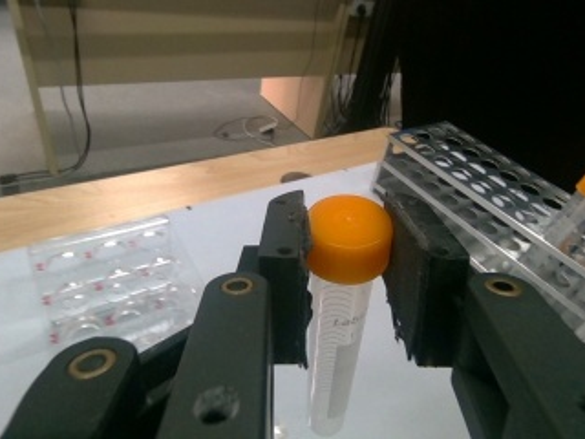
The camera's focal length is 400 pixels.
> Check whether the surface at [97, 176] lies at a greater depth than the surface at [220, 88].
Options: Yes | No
No
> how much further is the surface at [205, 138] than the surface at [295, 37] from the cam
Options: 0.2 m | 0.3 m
0.3 m
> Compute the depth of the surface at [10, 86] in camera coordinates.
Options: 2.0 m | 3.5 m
2.0 m
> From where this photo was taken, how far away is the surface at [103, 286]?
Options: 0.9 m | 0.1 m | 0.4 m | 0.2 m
0.2 m
